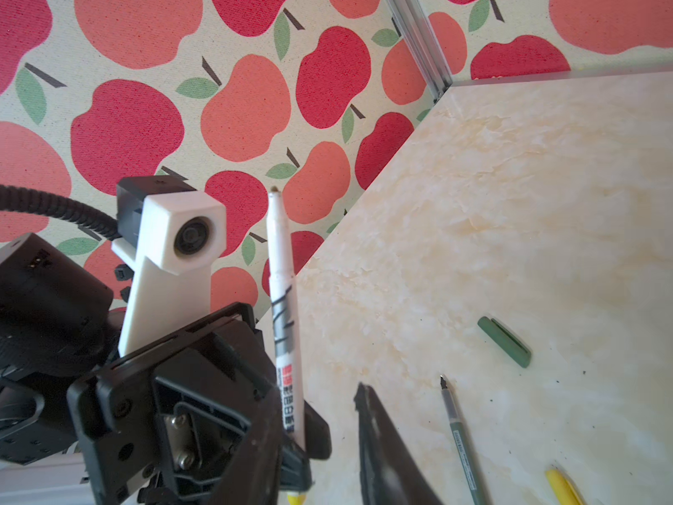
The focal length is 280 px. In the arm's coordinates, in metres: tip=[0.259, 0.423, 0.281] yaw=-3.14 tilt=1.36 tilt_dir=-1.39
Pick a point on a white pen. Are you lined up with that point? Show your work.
White pen: pixel (279, 244)
Spot straight below the gripper: (521, 499)
Error right in the picture ≈ 0.008 m (measured parallel to the ground, though from here the point appears left of the landing spot)
Error up in the picture ≈ 0.042 m
Picture right, in the arm's axes = (cos(yaw), sin(yaw)) = (cos(-3.14), sin(-3.14)) = (-1.000, -0.002)
Picture up, in the arm's axes = (-sin(yaw), cos(yaw)) = (0.002, -1.000)
Move = error right × picture right + error up × picture up = 0.008 × (-1.000, -0.002) + 0.042 × (0.002, -1.000) = (-0.008, -0.042) m
Goal = tip + move = (0.259, 0.423) + (-0.008, -0.042) = (0.251, 0.381) m
Length of the move = √((-0.008)² + (-0.042)²) = 0.043 m
Lined up (within 0.02 m)? 0.043 ≥ 0.02, so no
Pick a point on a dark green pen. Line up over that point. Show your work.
Dark green pen: pixel (456, 425)
Spot straight below the gripper: (521, 499)
Error right in the picture ≈ -0.031 m
Error up in the picture ≈ 0.055 m
Picture right, in the arm's axes = (cos(yaw), sin(yaw)) = (cos(-3.14), sin(-3.14)) = (-1.000, -0.002)
Picture up, in the arm's axes = (-sin(yaw), cos(yaw)) = (0.002, -1.000)
Move = error right × picture right + error up × picture up = -0.031 × (-1.000, -0.002) + 0.055 × (0.002, -1.000) = (0.031, -0.055) m
Goal = tip + move = (0.259, 0.423) + (0.031, -0.055) = (0.290, 0.368) m
Length of the move = √(0.031² + (-0.055)²) = 0.063 m
Lined up to begin with (within 0.02 m)? 0.063 ≥ 0.02, so no
